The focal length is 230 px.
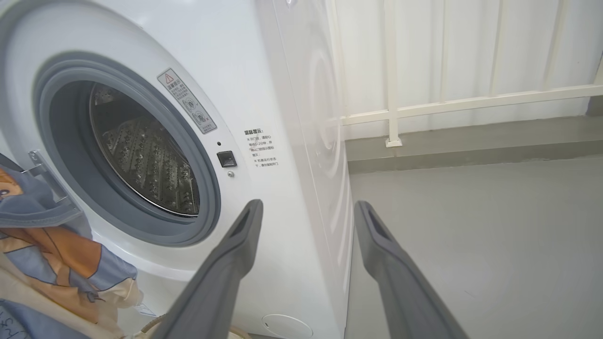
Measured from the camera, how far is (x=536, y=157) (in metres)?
0.860

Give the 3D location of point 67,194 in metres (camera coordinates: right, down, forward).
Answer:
(-0.442, 0.045, 0.425)

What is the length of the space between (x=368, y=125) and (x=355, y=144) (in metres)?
0.110

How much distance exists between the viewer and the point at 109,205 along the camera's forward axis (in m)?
0.436

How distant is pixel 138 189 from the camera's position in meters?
0.501

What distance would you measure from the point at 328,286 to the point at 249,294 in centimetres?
15.6

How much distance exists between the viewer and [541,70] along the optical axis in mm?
807

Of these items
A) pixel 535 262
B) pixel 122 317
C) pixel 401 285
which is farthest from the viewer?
pixel 122 317

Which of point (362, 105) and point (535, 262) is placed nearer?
point (535, 262)

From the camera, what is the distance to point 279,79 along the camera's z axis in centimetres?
22.6

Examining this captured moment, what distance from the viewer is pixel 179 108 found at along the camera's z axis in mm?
274

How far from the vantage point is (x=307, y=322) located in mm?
425

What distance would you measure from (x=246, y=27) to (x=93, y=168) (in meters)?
0.440

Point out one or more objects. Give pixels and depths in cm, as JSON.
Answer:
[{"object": "white railing", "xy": [471, 101], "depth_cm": 88.2}]

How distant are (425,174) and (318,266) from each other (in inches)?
31.28

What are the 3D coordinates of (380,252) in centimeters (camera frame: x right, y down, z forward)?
(2.7, 2.7, 7.5)

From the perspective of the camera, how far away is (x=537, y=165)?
84.4 centimetres
